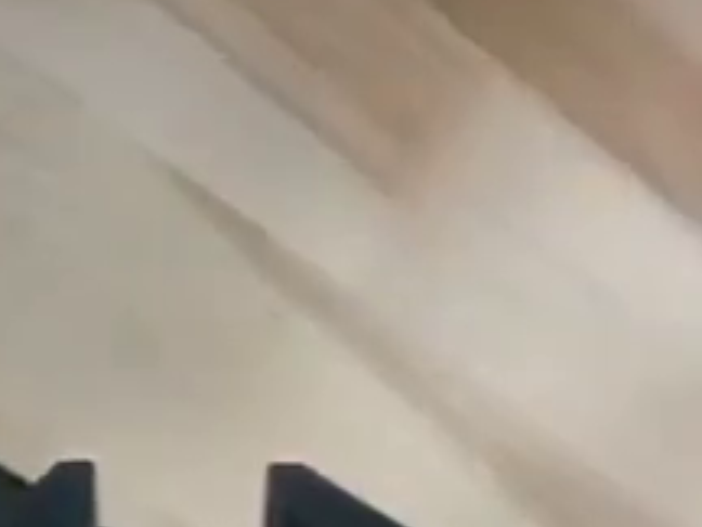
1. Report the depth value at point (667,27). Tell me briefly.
In camera coordinates, point (667,27) has a depth of 19.0cm.
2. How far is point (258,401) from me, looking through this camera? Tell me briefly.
In camera coordinates, point (258,401) has a depth of 16.9cm.
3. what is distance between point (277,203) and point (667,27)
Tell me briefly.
From point (277,203) to point (667,27) it is 7.1cm.
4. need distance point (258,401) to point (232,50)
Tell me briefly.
Measured in 3D, the distance from point (258,401) to point (232,50) is 5.5cm.
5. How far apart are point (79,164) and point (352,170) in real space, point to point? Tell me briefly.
As the crow flies, point (79,164) to point (352,170) is 4.3cm.
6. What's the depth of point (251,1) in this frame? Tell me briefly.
From the viewpoint of this photo, point (251,1) is 16.2cm away.
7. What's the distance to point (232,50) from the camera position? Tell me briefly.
The camera is separated from point (232,50) by 16.2cm.
